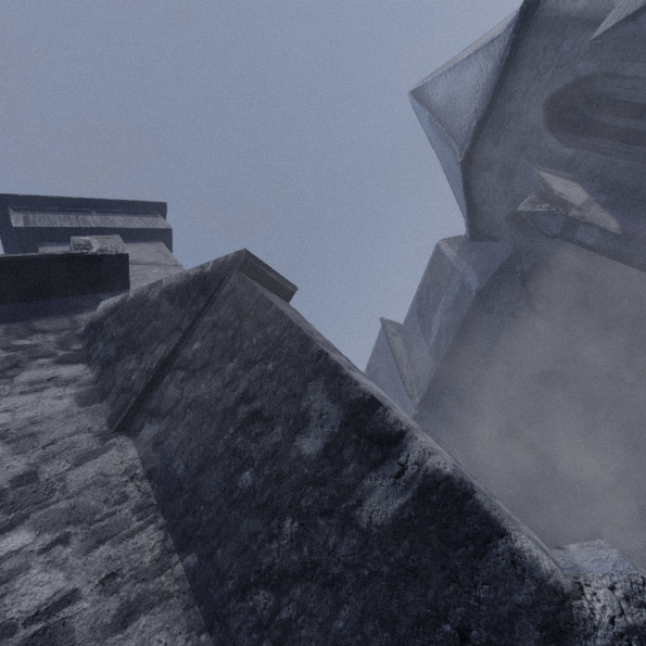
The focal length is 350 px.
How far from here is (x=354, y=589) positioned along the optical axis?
1.50 meters

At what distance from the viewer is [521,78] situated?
7259 millimetres

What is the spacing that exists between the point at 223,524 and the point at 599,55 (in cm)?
926

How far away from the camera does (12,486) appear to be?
220 cm

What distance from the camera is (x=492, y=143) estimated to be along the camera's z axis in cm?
781

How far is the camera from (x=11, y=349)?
3133mm

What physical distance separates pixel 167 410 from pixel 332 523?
149 centimetres

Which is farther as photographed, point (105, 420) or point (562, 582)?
point (105, 420)

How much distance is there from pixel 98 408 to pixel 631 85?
9.39 meters

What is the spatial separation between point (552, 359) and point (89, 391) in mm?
13060

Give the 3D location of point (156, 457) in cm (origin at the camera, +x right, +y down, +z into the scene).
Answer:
(-117, 95, 243)

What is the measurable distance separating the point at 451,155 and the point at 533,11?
3.13m

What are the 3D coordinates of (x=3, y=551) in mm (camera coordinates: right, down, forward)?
(-1778, 1274, 1923)

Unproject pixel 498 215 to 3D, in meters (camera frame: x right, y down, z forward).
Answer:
(4.51, -2.74, 8.94)

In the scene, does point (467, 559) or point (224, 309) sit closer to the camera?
point (467, 559)

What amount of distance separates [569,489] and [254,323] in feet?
47.6

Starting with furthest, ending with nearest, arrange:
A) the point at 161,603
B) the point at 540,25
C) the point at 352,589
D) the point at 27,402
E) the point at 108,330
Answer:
the point at 540,25, the point at 108,330, the point at 27,402, the point at 161,603, the point at 352,589

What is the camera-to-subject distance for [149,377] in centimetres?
263

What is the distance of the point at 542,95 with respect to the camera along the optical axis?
7.04 meters

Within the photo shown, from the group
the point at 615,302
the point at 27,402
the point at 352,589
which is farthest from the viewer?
the point at 615,302

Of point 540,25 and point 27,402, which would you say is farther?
point 540,25

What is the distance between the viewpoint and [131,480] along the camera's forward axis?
2.40m

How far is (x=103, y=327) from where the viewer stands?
3174 mm
